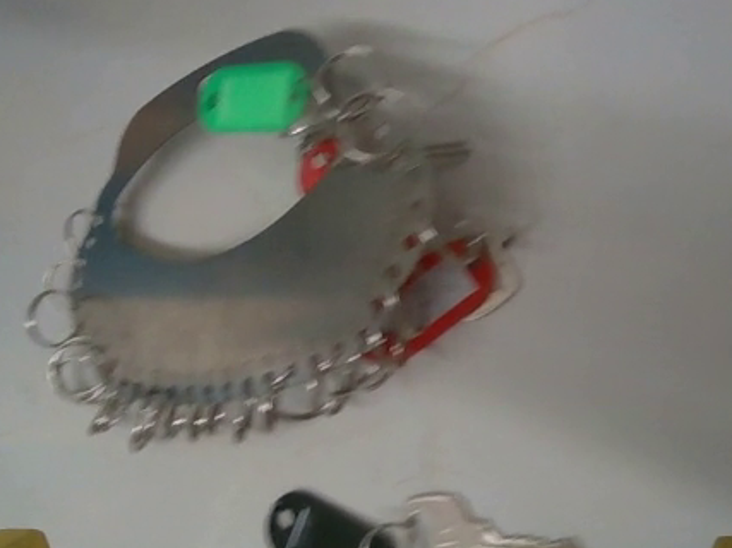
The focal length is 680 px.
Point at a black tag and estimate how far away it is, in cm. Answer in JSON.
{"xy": [316, 536], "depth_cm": 20.7}
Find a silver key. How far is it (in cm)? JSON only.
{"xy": [446, 542], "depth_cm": 19.0}
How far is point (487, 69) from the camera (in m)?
0.215
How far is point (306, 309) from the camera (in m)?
0.203
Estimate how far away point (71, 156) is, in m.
0.304
